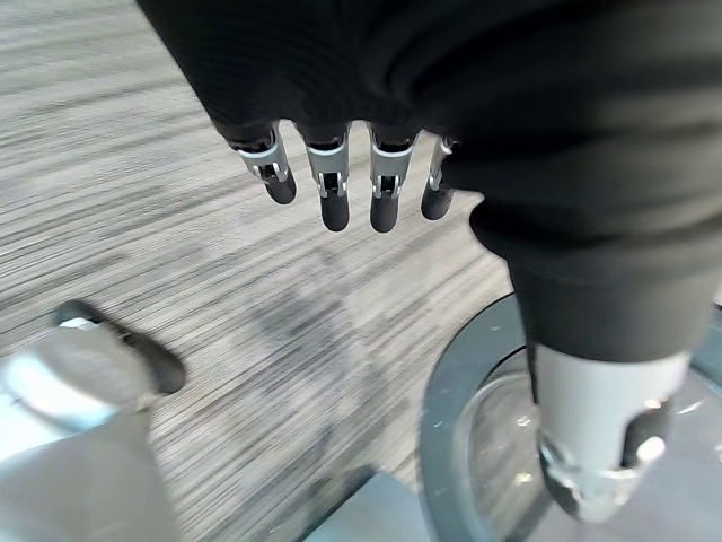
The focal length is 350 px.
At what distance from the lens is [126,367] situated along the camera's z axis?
12.73 inches

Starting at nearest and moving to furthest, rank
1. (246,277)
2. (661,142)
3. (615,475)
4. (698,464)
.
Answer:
1. (661,142)
2. (615,475)
3. (698,464)
4. (246,277)

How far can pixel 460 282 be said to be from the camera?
86.9 cm

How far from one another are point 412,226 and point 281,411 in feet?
1.499

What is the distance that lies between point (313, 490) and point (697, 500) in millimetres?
546

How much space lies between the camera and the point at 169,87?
1.677ft

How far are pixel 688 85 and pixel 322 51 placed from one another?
2.08 inches

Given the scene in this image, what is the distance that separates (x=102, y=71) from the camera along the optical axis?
470 millimetres

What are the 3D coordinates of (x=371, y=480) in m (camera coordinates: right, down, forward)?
(0.006, 0.356, 0.671)

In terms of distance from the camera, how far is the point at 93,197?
1.534 ft

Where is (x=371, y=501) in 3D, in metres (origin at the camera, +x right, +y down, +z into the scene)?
(0.006, 0.372, 0.630)

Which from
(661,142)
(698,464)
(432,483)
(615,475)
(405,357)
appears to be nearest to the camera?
(661,142)

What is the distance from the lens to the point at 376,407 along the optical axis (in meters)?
0.723

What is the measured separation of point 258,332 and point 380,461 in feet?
1.238

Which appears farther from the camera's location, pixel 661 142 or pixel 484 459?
pixel 484 459

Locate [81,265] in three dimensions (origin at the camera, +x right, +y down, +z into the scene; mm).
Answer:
(-371, -33, 463)

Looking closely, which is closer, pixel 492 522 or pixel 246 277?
pixel 492 522

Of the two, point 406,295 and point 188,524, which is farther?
point 406,295

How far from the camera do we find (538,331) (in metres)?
0.068

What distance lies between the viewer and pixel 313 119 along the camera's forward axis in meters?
0.082

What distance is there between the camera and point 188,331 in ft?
1.743

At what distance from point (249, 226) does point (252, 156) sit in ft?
1.558

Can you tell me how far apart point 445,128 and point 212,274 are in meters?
0.549
